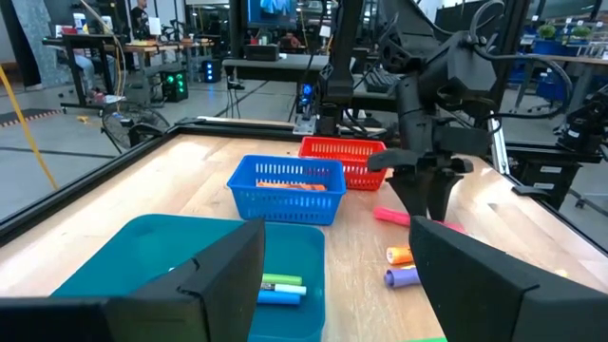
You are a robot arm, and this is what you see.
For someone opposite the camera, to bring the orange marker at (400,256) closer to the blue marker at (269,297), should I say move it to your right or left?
right

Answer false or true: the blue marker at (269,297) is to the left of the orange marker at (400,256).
true

